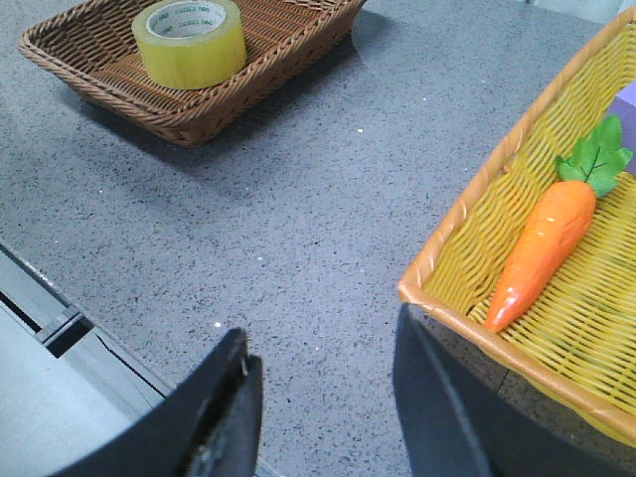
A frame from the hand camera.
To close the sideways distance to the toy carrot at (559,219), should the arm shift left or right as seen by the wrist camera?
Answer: Right.
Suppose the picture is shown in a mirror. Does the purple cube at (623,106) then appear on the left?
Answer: Yes.
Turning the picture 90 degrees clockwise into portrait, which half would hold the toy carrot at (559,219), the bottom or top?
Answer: Bottom.
